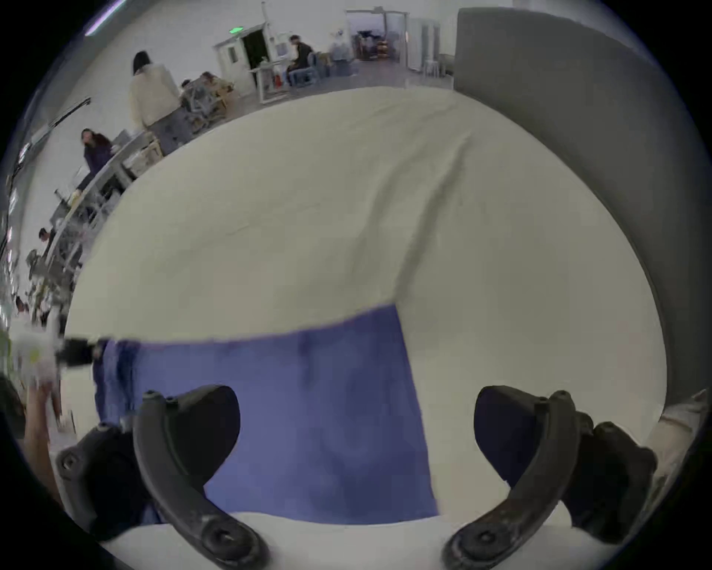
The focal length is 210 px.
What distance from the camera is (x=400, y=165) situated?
321 mm

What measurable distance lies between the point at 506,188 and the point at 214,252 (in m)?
0.49

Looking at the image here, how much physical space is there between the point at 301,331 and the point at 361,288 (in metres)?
0.08

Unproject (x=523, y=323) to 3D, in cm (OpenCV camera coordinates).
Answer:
(18.4, 4.2, 18.2)

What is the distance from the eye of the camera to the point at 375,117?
1.490 ft

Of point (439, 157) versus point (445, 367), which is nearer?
point (445, 367)

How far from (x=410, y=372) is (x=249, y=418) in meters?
0.17

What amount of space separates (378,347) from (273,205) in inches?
10.33

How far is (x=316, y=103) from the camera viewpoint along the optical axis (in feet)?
1.96

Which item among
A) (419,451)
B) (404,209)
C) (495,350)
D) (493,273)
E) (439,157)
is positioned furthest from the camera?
(439,157)

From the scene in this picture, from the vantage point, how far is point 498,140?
375 mm

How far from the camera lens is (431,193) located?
28.0 centimetres

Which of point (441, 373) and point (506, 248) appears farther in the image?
point (506, 248)

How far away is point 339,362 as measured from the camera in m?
0.18

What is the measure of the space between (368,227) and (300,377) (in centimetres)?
18.9

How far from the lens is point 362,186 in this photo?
0.30m

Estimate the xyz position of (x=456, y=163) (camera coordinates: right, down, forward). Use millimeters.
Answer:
(186, -225, 319)

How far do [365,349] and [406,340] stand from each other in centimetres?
4.0

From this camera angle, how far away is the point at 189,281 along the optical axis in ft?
0.83

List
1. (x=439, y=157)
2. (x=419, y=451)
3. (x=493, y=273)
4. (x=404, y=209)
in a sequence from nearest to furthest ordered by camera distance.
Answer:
(x=419, y=451) < (x=493, y=273) < (x=404, y=209) < (x=439, y=157)

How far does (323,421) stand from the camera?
0.526ft

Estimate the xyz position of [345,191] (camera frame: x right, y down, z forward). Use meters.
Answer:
(-0.015, -0.141, 0.297)
